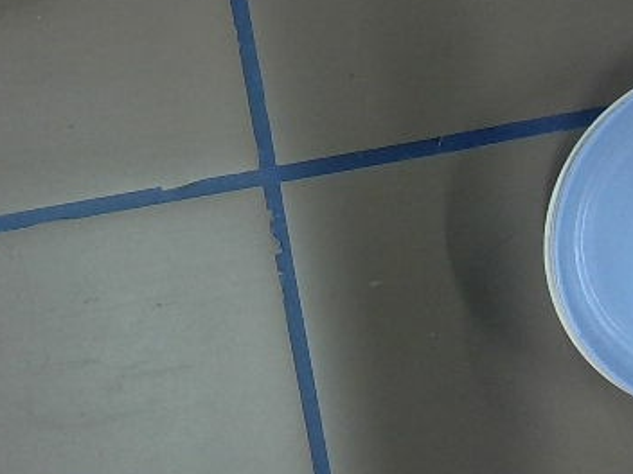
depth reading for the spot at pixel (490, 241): 50 cm.
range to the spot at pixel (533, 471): 52 cm.
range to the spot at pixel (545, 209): 50 cm.
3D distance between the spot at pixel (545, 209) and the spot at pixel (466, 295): 7 cm.
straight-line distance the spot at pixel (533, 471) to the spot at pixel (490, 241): 15 cm.
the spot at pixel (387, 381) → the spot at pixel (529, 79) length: 20 cm.
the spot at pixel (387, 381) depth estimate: 51 cm.
